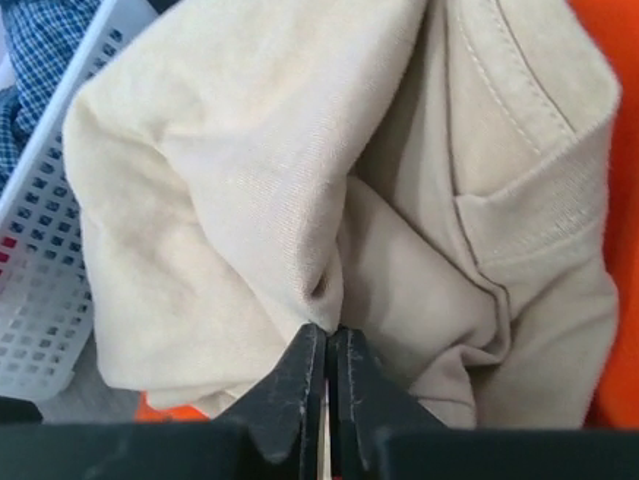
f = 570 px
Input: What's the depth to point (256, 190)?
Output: about 5.9 in
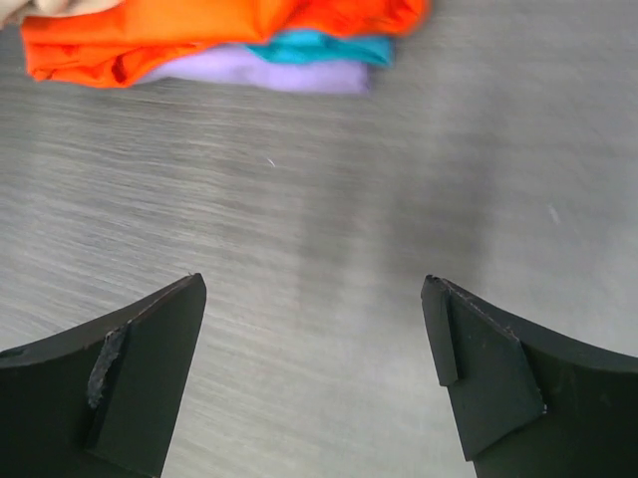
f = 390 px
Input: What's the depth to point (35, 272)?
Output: about 12.6 in
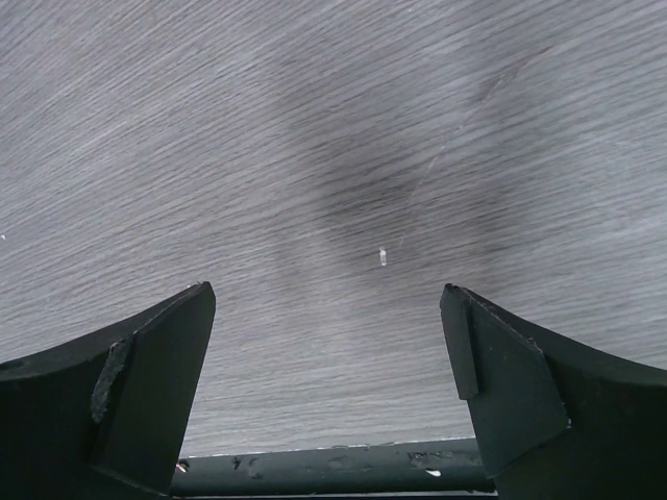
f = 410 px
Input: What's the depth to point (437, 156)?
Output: about 6.5 in
